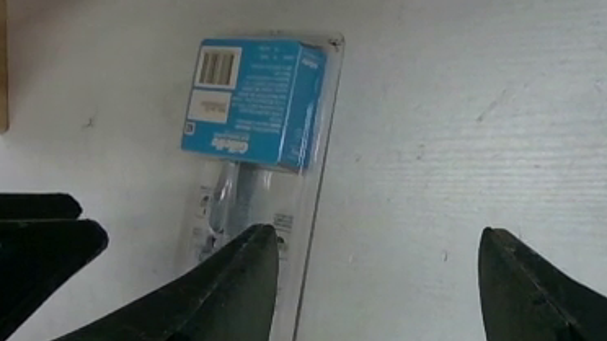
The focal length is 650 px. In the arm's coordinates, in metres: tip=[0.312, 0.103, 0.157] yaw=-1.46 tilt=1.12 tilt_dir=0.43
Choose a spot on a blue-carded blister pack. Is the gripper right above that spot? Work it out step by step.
Blue-carded blister pack: pixel (253, 108)
Spot straight below the gripper: (567, 241)
Error right in the picture ~ -0.164 m
Error up in the picture ~ 0.073 m
Picture right, in the arm's axes = (cos(yaw), sin(yaw)) = (cos(-1.46), sin(-1.46)) = (0.111, -0.994)
Picture up, in the arm's axes = (-sin(yaw), cos(yaw)) = (0.994, 0.111)
Move = error right * picture right + error up * picture up = -0.164 * (0.111, -0.994) + 0.073 * (0.994, 0.111) = (0.054, 0.171) m
Goal = tip + move = (0.312, 0.103) + (0.054, 0.171) = (0.366, 0.274) m
Length of the move = sqrt(0.054**2 + 0.171**2) = 0.179 m
Lined up (within 0.02 m)? 0.179 >= 0.02, so no
